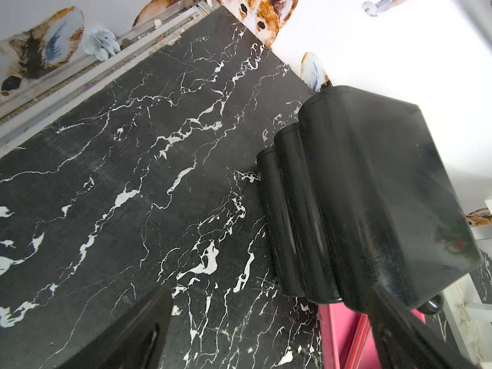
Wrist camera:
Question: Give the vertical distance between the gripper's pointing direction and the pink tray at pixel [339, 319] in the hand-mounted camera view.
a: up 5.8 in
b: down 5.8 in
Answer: b

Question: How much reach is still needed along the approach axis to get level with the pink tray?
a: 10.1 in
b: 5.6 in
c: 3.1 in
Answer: c

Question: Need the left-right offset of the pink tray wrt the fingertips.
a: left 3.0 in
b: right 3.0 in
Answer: b

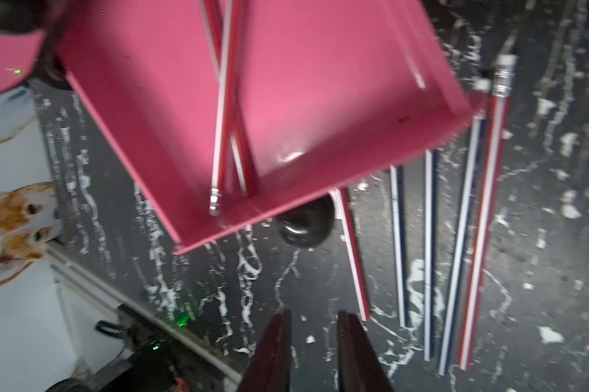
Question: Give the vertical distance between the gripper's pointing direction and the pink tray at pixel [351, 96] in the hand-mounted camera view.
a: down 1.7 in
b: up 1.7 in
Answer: b

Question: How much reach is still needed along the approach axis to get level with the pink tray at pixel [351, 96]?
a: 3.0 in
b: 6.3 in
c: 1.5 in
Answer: a

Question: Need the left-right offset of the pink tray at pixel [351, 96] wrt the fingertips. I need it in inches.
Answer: right 0.6 in

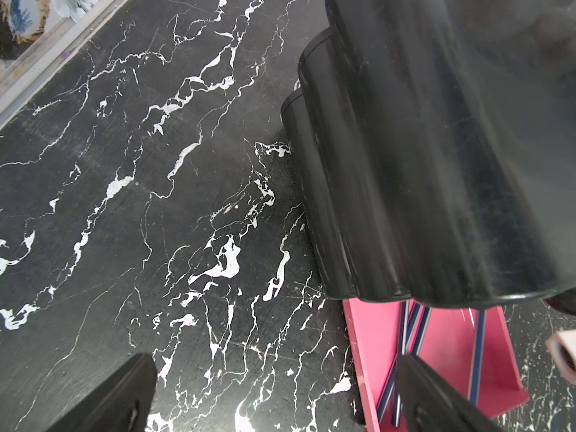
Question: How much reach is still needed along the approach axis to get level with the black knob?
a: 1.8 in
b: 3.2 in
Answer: a

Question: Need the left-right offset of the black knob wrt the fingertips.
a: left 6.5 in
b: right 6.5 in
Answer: b

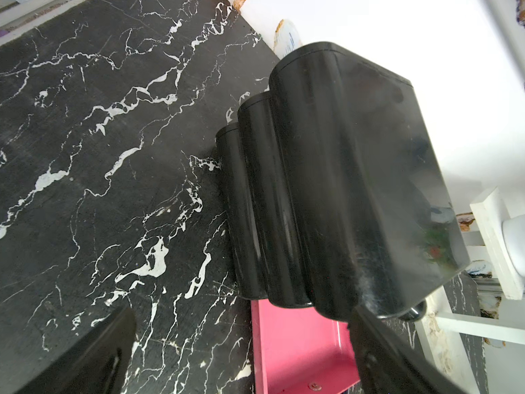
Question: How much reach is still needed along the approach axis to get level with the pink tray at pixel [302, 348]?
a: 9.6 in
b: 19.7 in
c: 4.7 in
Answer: c

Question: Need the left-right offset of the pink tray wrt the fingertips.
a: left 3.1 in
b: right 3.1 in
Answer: b

